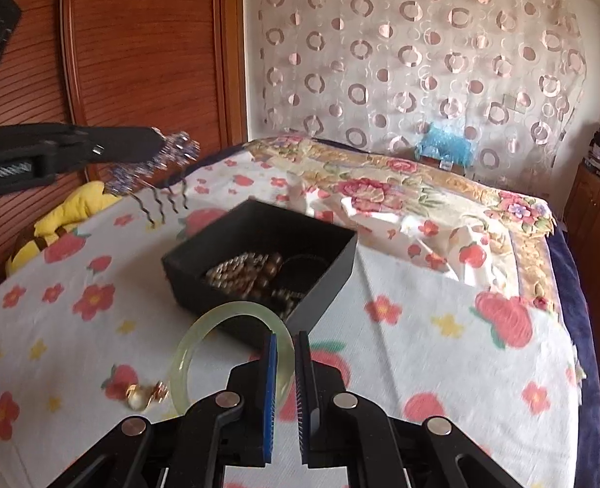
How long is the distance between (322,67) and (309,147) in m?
0.875

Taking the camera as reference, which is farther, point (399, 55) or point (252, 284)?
point (399, 55)

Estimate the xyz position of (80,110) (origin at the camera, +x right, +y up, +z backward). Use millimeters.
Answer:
(-633, 410, -649)

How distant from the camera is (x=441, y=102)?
1.625m

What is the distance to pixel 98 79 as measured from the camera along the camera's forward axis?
2.197 ft

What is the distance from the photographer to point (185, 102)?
1.049 meters

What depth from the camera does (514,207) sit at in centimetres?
100.9

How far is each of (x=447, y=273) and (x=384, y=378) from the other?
45.5 centimetres

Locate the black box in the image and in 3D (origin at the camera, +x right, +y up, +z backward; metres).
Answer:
(326, 279), at (0.021, -0.027, -0.232)

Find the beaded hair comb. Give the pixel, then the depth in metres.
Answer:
(169, 156), 0.147 metres

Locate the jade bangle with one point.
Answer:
(209,328)

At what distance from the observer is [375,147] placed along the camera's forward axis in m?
1.979

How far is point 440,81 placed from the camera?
154.7cm

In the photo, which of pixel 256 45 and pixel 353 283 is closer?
pixel 353 283

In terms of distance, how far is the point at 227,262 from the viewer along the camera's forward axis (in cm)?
29.8

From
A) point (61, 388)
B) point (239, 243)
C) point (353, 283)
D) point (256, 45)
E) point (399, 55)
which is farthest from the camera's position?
point (256, 45)

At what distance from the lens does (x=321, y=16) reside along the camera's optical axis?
159.4cm

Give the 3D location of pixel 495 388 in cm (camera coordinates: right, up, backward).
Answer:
(16.5, -11.5, -19.1)

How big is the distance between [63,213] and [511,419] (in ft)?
2.652

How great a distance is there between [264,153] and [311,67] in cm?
105.9
